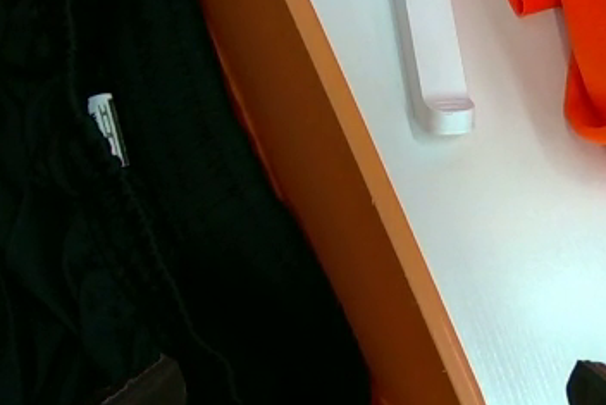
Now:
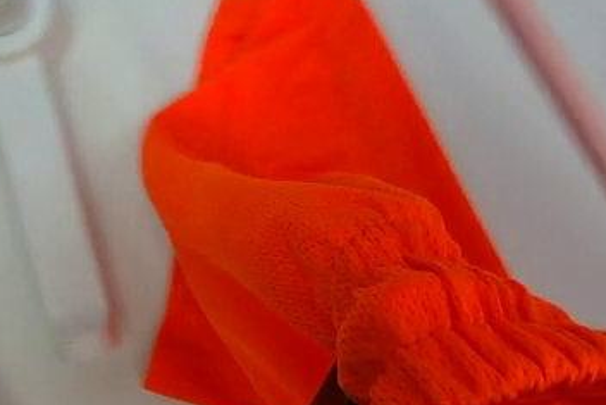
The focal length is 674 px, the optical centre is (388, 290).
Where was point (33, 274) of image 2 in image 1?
[397, 63]
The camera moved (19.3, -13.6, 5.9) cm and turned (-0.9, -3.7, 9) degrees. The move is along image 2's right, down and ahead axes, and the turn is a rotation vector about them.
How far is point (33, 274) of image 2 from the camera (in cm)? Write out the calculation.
Same point in image 1: (397, 63)
Lens distortion: small
Corrected for the turn = (397, 63) rotated by (0.9, 3.7, -9) degrees = (404, 49)
Disparity in x = 404 - 33 = 371 px
Pixels from centre = 404 - 388 = 16 px
Depth = (focal length * move right - pixels from centre * move ahead) / disparity = (674 * 19.3 - 16 * 5.9) / 371 = (13008.2 - 94.4) / 371 = 12913.8 / 371 = 34.8 cm
